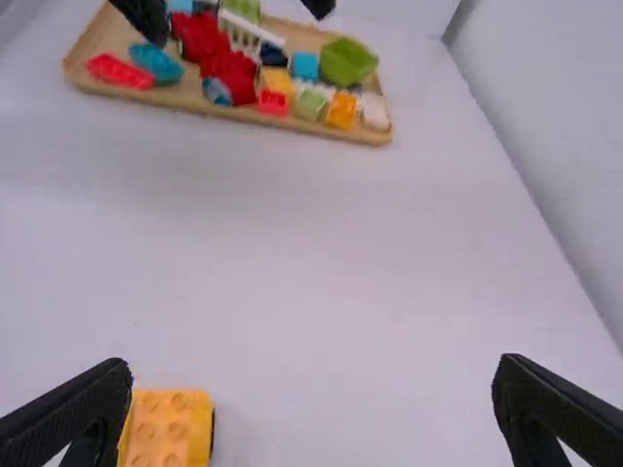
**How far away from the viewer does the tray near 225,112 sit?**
16.6 inches

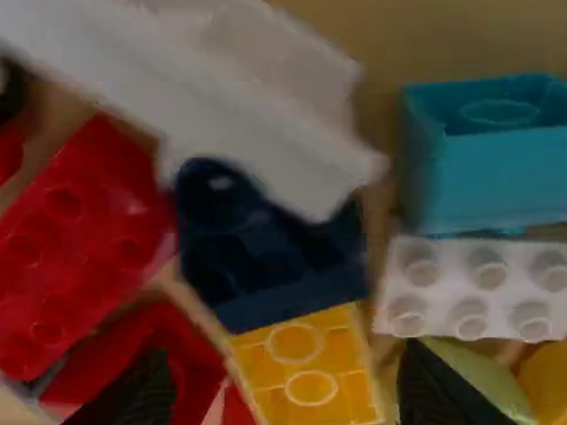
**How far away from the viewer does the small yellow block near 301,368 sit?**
4.5 inches

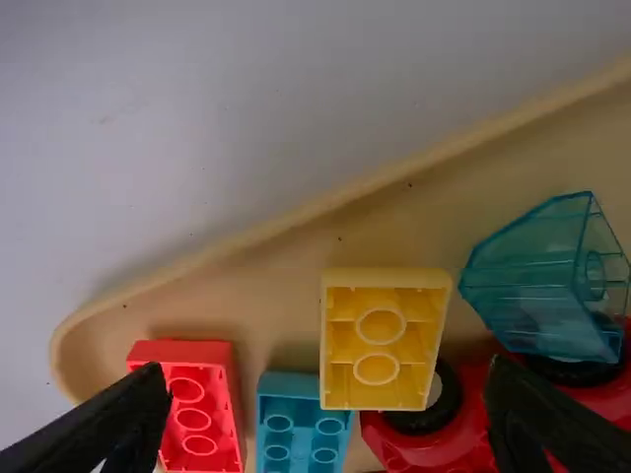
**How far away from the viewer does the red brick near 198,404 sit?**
5.4 inches

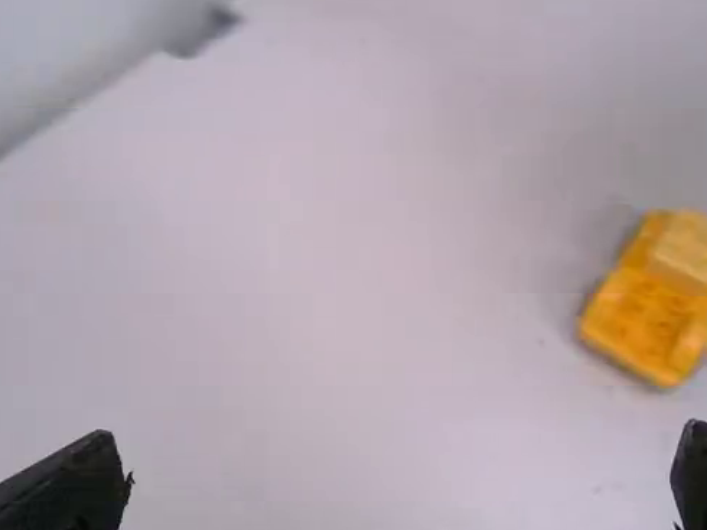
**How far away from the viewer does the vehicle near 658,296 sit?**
10.9 inches

